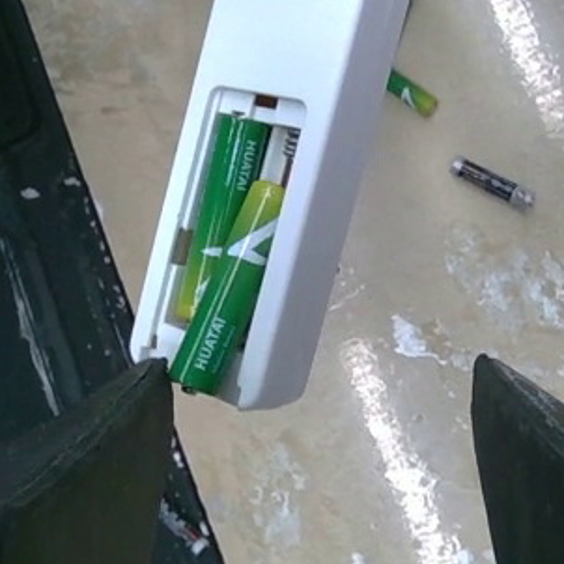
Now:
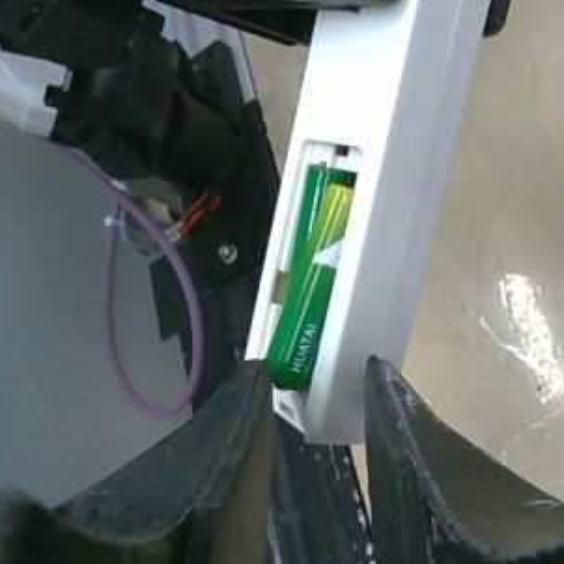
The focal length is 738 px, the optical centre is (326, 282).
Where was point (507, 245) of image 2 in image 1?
hidden
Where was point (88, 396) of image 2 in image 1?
out of view
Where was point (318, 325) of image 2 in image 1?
moved
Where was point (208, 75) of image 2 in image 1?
out of view
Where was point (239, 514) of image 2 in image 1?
on the gripper
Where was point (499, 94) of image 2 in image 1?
out of view
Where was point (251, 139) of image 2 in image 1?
out of view
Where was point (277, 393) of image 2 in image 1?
moved
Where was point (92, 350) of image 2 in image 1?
out of view
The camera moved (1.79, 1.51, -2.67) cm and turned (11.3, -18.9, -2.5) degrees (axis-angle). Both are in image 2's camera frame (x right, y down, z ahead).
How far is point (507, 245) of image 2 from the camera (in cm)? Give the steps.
Match in image 1: hidden, so can't triangulate
Depth by eye ≈ 41.2 cm
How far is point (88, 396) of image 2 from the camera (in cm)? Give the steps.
Match in image 1: out of view, so can't triangulate
Depth by eye ≈ 57.3 cm
